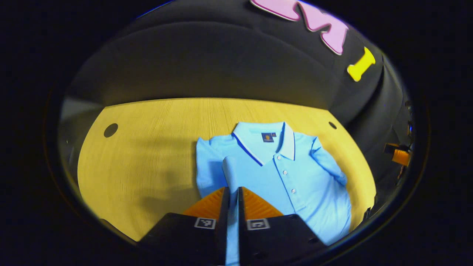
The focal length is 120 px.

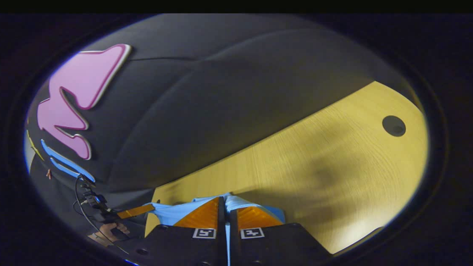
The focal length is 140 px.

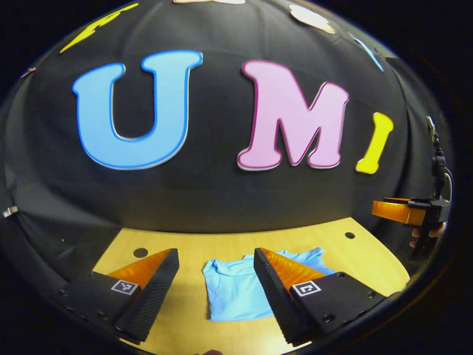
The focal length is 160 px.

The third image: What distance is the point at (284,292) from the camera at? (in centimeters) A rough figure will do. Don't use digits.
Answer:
six centimetres
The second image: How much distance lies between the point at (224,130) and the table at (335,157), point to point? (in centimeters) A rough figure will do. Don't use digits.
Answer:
twenty-three centimetres
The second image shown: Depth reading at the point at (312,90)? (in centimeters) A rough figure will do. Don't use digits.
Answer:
twenty-four centimetres
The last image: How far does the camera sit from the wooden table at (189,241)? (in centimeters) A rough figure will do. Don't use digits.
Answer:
fifty-two centimetres
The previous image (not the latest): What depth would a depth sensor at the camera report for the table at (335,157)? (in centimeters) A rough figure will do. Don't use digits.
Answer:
nineteen centimetres
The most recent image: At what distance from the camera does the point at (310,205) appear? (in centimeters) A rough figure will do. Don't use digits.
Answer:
fifty-two centimetres
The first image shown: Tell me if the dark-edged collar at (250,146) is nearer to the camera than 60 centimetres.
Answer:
yes
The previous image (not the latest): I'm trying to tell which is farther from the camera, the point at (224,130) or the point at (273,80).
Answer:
the point at (224,130)
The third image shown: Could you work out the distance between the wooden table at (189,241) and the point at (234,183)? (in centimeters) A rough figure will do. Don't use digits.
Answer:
thirty-three centimetres
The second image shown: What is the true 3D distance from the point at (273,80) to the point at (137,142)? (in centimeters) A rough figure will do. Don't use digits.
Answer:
thirty centimetres
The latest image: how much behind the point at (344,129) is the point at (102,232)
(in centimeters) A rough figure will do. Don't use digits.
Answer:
six centimetres
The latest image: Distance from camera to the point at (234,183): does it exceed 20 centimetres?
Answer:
yes
